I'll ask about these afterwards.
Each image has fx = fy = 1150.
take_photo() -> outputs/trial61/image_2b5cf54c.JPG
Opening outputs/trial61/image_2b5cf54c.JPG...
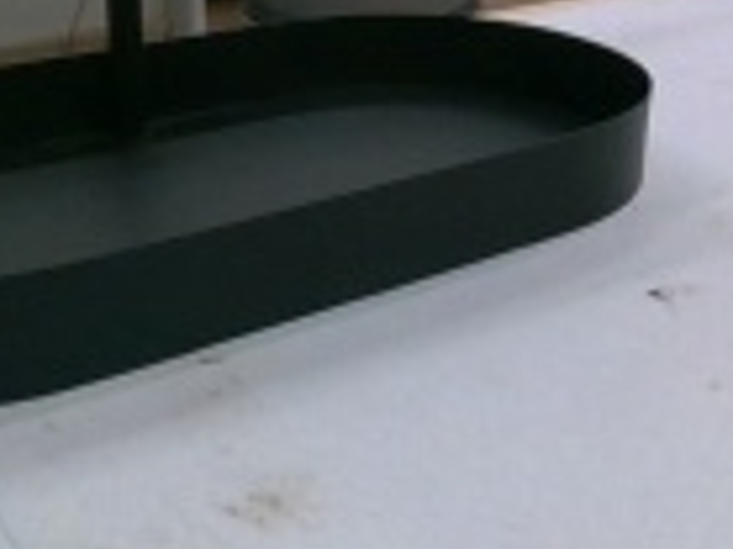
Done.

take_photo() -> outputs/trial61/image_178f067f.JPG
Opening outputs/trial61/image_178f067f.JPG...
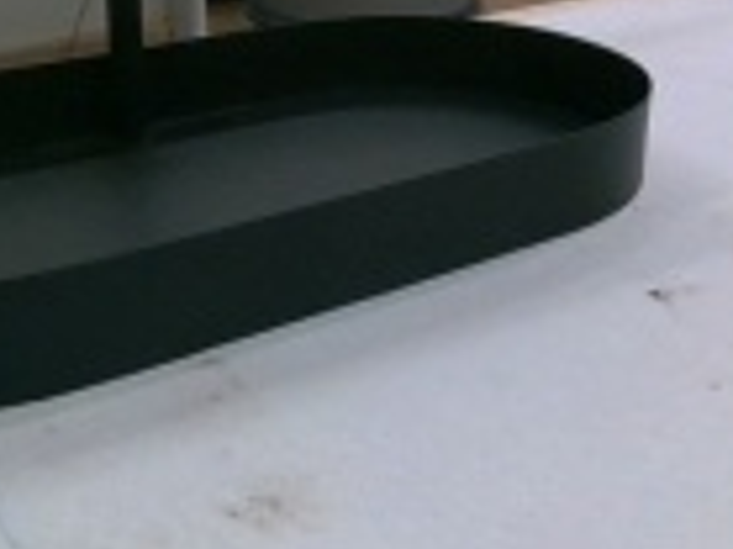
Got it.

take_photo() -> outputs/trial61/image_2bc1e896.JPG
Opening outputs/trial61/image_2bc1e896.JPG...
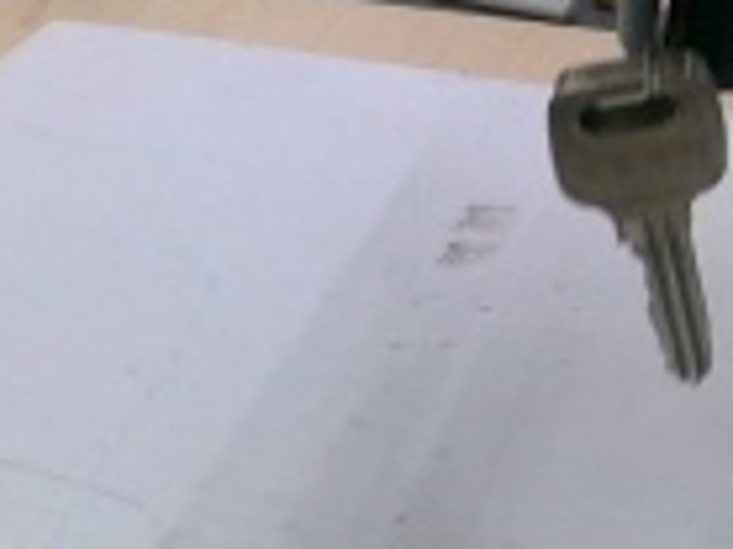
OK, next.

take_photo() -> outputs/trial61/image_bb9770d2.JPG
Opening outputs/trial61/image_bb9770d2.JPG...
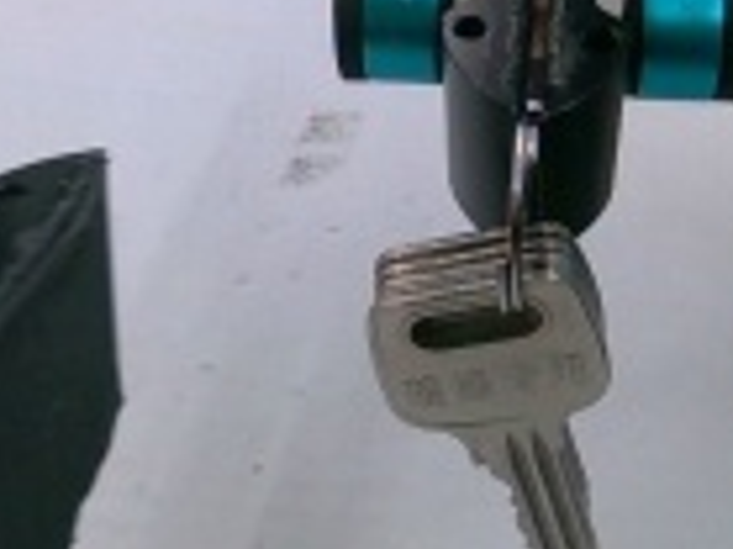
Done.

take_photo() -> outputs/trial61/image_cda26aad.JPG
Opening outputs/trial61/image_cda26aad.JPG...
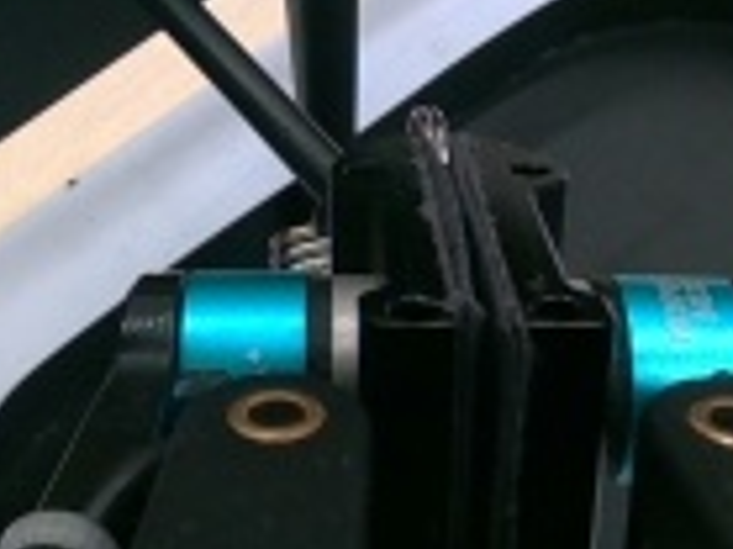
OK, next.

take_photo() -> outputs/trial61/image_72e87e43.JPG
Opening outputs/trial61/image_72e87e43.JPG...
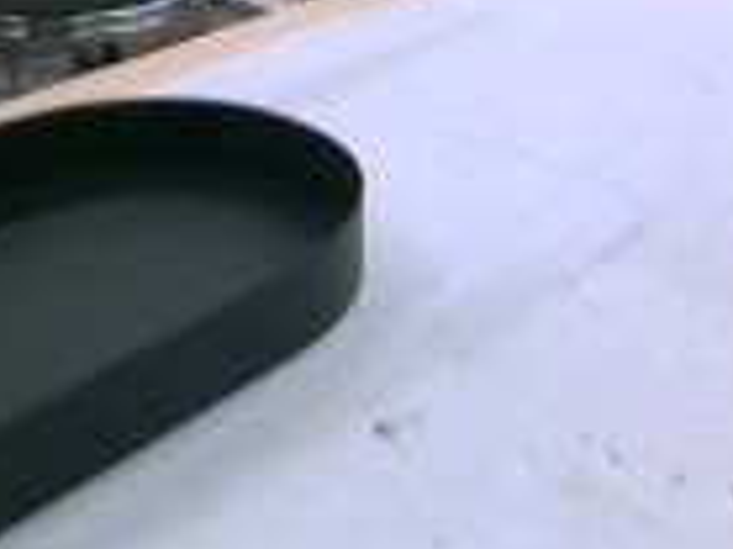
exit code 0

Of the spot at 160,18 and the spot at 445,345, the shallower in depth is the spot at 445,345.
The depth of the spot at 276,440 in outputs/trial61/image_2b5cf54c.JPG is 24cm.
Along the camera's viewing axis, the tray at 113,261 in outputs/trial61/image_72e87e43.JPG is 38cm out.
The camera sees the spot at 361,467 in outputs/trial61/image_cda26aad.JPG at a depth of 7cm.
